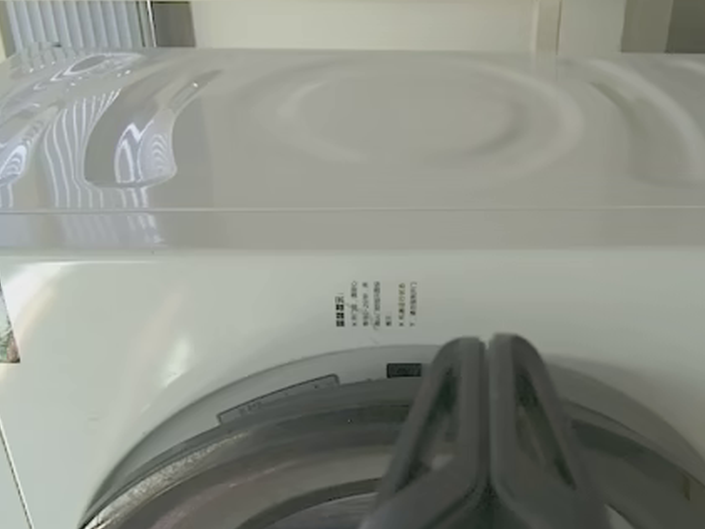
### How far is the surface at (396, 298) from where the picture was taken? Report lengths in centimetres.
42.8 centimetres

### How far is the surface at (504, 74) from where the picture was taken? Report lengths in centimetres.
60.8 centimetres

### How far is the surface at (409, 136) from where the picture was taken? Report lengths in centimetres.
52.5 centimetres

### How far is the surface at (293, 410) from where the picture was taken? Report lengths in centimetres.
42.5 centimetres

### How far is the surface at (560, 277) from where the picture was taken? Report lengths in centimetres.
41.6 centimetres

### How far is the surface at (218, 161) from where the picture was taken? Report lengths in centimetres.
50.6 centimetres

